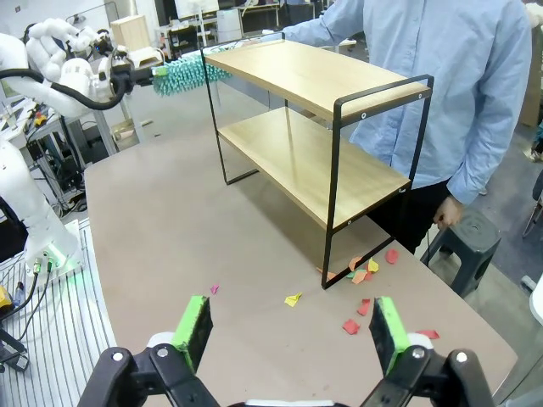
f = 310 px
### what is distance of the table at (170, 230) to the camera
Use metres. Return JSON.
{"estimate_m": 0.698}

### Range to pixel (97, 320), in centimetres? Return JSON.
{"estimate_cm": 67.1}

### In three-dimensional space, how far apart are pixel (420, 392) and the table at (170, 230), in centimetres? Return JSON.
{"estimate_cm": 67.7}

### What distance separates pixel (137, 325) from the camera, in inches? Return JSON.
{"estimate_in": 20.4}

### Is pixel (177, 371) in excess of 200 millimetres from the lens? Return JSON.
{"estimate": false}

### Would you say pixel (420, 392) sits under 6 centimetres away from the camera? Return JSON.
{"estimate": false}

